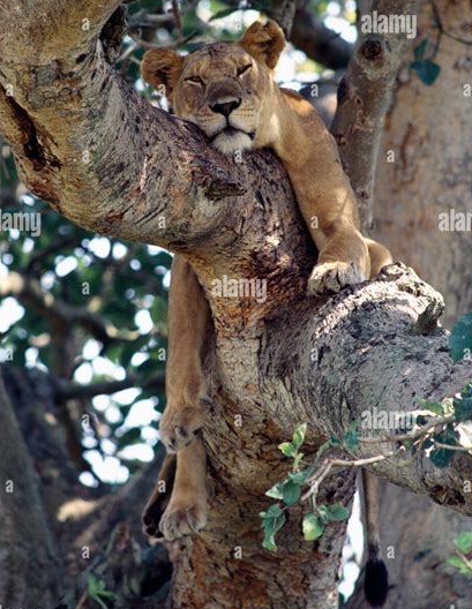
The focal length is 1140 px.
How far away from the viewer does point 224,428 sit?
159 inches

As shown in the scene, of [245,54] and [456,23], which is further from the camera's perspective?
[456,23]

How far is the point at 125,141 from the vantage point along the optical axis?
2.95 meters

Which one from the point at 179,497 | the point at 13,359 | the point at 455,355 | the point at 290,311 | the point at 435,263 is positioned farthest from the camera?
the point at 13,359

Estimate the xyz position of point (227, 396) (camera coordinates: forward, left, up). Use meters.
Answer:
(3.95, 0.03, -0.32)

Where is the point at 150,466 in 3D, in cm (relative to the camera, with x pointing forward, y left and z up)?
(567, 43, -81)

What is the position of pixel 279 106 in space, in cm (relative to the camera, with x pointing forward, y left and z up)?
(438, -17, 76)

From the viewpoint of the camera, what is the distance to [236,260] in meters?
3.65

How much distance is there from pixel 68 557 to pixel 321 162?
2458 mm

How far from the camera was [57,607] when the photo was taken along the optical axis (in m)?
4.86

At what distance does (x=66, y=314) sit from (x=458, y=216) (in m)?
2.85

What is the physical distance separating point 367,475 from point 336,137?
1346 millimetres

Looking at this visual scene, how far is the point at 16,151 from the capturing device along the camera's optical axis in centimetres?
286

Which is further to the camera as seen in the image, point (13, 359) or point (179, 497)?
point (13, 359)

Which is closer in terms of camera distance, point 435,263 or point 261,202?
point 261,202

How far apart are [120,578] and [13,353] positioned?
2.29 m

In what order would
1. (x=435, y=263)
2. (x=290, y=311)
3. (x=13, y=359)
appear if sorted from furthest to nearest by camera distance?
(x=13, y=359) > (x=435, y=263) > (x=290, y=311)

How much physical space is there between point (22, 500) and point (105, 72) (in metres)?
2.92

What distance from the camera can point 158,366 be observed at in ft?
20.1

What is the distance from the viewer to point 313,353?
3334 mm

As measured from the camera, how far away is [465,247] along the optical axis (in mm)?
5437

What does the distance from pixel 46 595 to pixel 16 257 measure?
9.58 feet

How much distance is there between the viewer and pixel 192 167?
3.27 m
